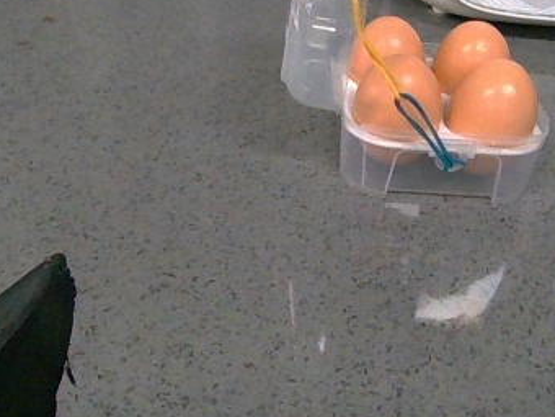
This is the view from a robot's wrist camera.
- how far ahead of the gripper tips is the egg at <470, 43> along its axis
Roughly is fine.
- 24 cm.
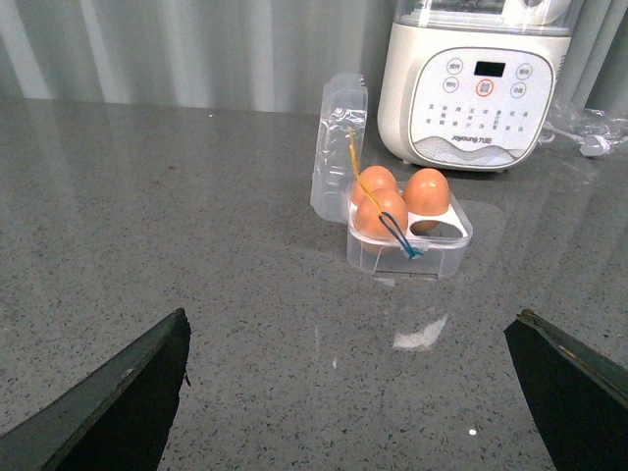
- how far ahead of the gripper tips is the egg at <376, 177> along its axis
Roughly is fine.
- 24 cm.
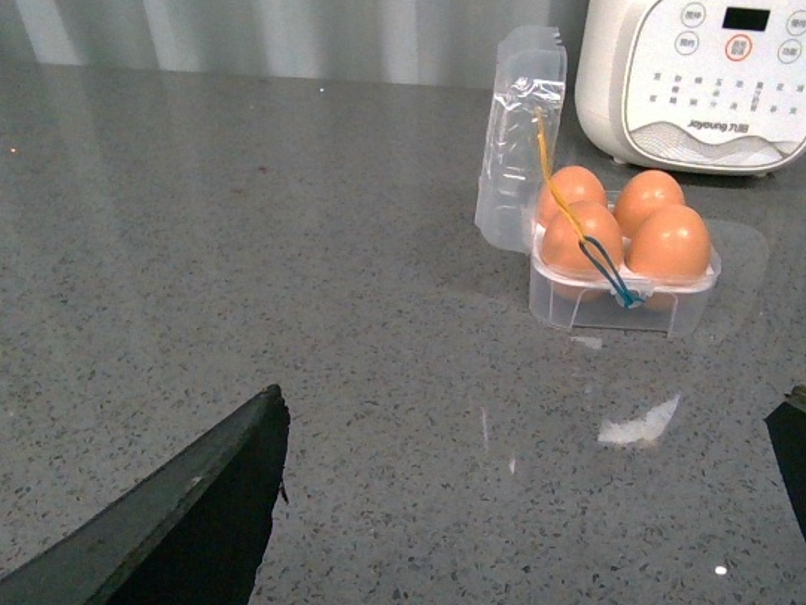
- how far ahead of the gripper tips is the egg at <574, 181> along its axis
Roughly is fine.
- 24 cm.
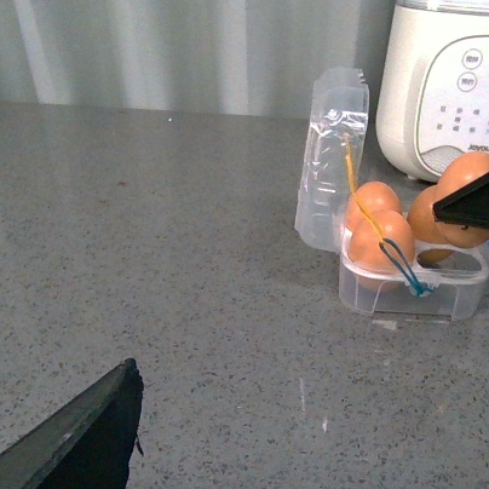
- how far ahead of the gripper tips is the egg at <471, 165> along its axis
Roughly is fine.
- 19 cm.
